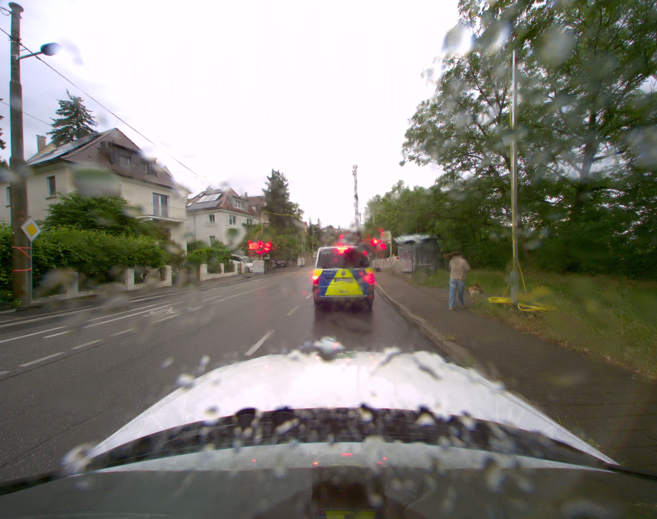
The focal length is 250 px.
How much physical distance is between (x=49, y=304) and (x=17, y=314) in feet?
3.85

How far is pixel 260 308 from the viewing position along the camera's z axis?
7.84 metres

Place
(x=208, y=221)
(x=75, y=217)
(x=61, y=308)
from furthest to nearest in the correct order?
(x=208, y=221) > (x=75, y=217) > (x=61, y=308)

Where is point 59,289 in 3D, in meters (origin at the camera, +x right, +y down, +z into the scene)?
(-10.57, 1.18, 9.48)

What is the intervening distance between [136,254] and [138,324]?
26.8 ft

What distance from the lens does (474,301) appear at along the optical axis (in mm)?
5969

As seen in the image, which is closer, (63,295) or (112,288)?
(63,295)

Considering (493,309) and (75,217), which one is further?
(75,217)

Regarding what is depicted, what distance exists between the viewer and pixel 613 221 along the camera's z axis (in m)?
9.10

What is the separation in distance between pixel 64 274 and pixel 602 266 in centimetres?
2207

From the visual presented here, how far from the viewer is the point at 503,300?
5.42 m

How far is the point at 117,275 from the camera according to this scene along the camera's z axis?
11672 mm

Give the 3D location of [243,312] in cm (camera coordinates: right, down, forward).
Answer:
(-269, 161, 736)

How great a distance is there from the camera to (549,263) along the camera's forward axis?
1106 cm

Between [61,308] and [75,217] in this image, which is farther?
[75,217]

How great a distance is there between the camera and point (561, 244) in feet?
34.0

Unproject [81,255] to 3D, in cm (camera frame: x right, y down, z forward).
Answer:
(-978, -10, 955)

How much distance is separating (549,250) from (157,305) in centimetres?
1626

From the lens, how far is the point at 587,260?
11575 millimetres

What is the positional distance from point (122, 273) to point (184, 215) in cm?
1375

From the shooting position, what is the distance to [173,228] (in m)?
23.3

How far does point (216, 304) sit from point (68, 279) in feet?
19.7

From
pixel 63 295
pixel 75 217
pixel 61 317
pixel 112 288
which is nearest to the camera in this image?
pixel 61 317
